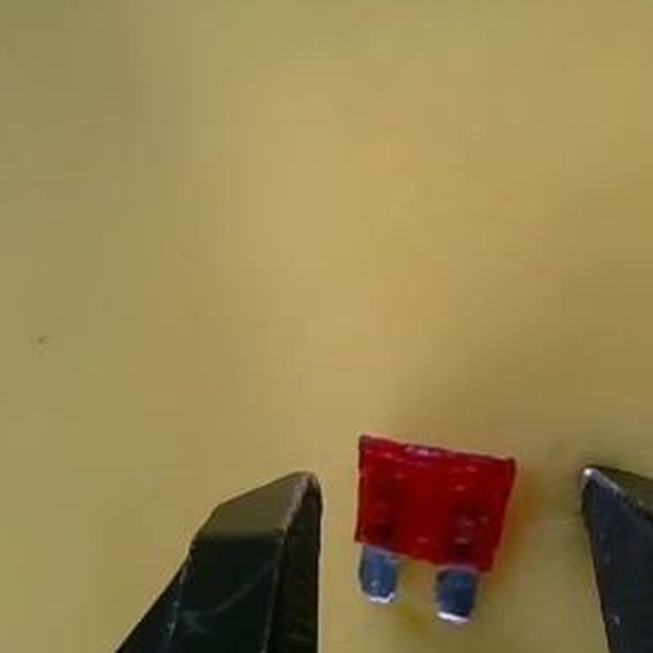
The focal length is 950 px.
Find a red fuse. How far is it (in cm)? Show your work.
Position in the image: (434, 505)
Edge pixels: (356, 520), (498, 542)
Size in the image = √((498 − 356)² + (542 − 520)²) = 144 px
Physical size ≈ 1.5 cm
Distance from the camera = focal length × physical size / size in the image = 950 × 1.5 / 144 = 9.9 cm
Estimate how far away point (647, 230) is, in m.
0.095
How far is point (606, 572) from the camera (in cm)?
9.1
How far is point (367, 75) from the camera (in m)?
0.116
